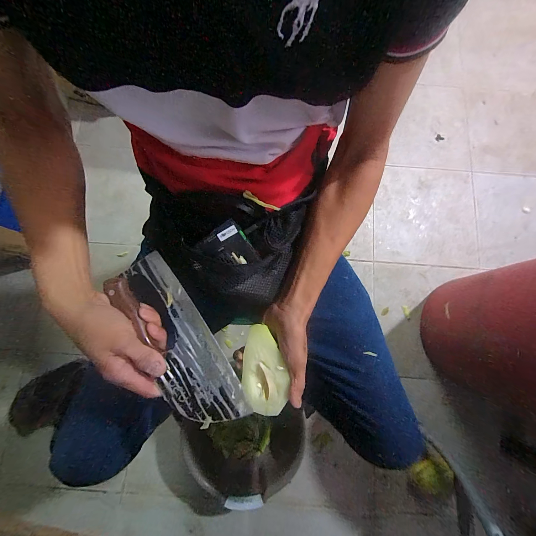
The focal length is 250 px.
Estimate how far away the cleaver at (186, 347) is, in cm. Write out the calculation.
Endpoints: (132, 262), (223, 421)
Physical size: about 22.3 cm
Size in pixels = sqrt((223 - 132)^2 + (421 - 262)^2) = 183 px
Distance = focal length * physical size / size in pixels = 250 * 22.3 / 183 = 30.5 cm
